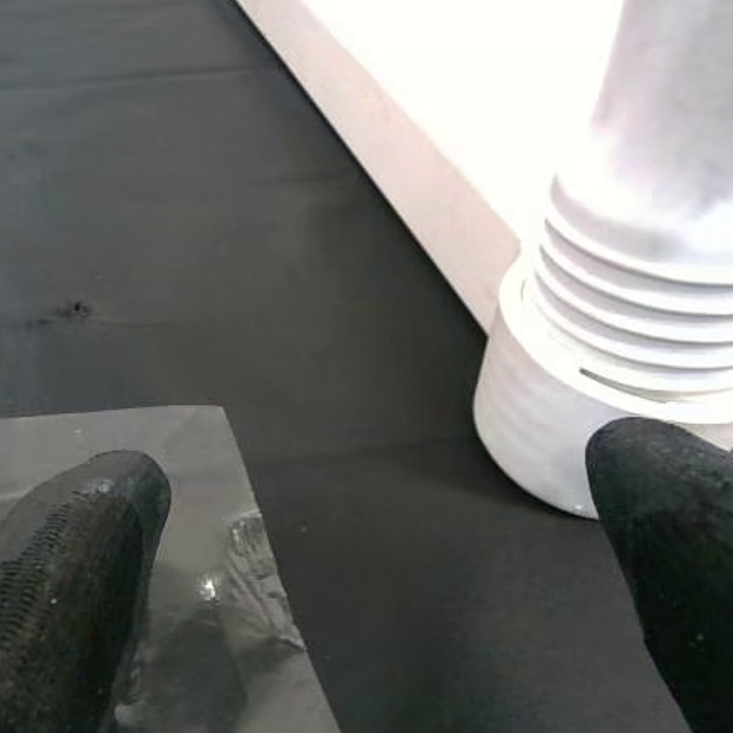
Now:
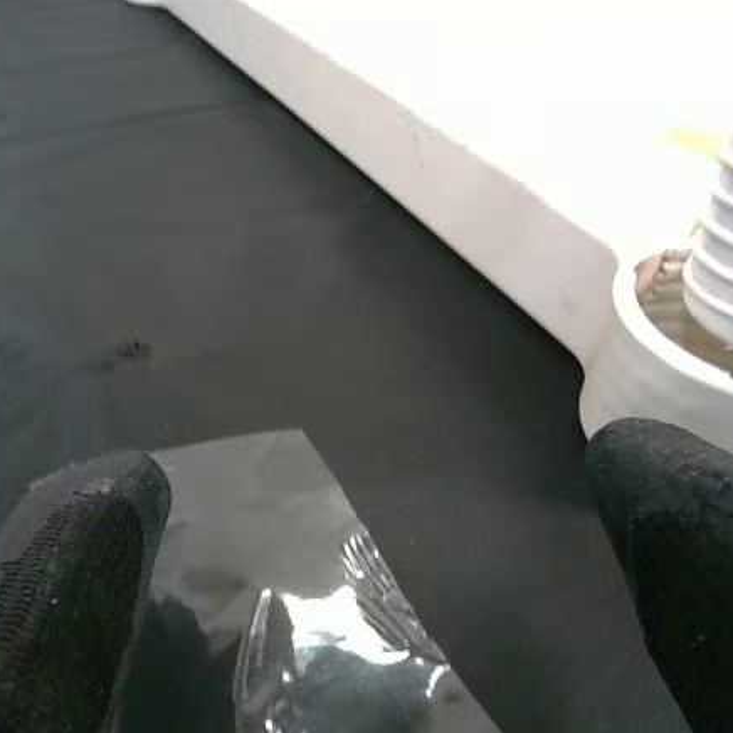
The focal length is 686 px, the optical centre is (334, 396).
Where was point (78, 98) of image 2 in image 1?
[86, 47]
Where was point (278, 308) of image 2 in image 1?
[230, 280]
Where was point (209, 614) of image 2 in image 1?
hidden
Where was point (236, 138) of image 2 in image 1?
[233, 102]
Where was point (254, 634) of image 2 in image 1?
hidden
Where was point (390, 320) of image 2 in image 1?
[342, 304]
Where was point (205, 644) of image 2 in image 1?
hidden
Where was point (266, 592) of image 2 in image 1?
hidden
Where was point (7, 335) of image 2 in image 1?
out of view
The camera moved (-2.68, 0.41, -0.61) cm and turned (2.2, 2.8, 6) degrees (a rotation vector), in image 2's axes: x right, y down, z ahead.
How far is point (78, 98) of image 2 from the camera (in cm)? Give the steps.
In image 1: (86, 47)
Lens distortion: small
With the camera's turn undone = (86, 47) rotated by (-2.2, -2.8, -6) degrees = (18, 102)
Parallax in x = 18 - 78 = -60 px
Pixels from centre = 18 - 334 = -316 px
Depth = (focal length * move right - pixels from centre * move ahead) / parallax = (686 * (-2.68) - (-316) * (-0.61)) / (-60) = (-1838.48 - 192.76) / (-60) = -2031.24 / (-60) = 33.9 cm
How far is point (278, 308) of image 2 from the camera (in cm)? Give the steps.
In image 1: (230, 280)
Lens distortion: small
With the camera's turn undone = (230, 280) rotated by (-2.2, -2.8, -6) degrees = (186, 319)
Parallax in x = 186 - 278 = -92 px
Pixels from centre = 186 - 334 = -148 px
Depth = (focal length * move right - pixels from centre * move ahead) / parallax = (686 * (-2.68) - (-148) * (-0.61)) / (-92) = (-1838.48 - 90.28) / (-92) = -1928.76 / (-92) = 21.0 cm
